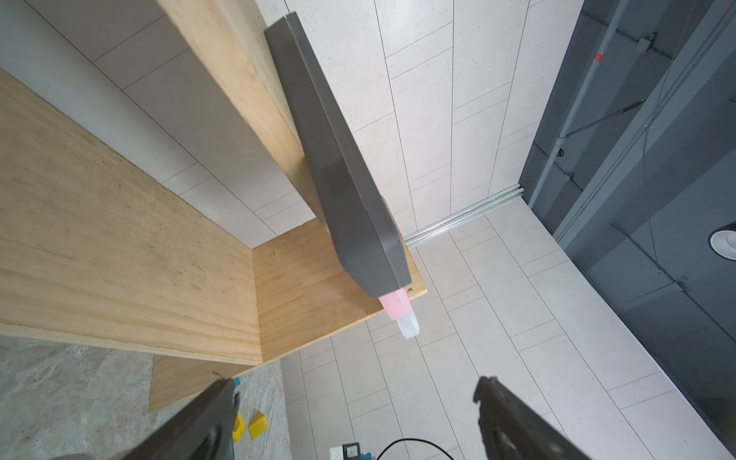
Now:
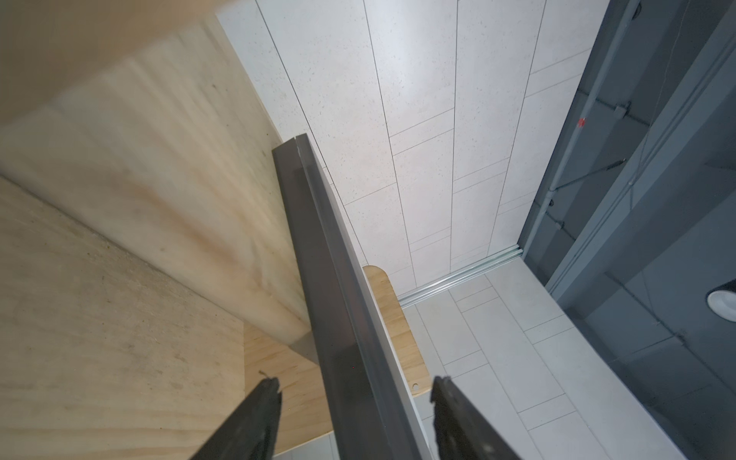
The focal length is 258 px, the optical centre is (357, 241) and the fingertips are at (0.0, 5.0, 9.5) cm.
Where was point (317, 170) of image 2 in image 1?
[307, 44]
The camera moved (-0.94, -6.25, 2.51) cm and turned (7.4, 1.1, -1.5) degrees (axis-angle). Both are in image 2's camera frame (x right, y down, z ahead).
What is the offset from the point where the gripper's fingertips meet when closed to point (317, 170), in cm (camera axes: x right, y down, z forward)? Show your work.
In image 1: (307, 44)
Lens distortion: small, but non-square pixels can throw off triangulation
Depth ≈ 16.1 cm
Right of the camera ≈ -2.6 cm
Down from the camera ≈ -4.2 cm
From the fingertips = (right, down, depth) - fingertips = (-2.6, -4.2, 16.1) - (0.0, 5.0, 9.5) = (-2.6, -9.2, 6.6) cm
Between the fingers? no
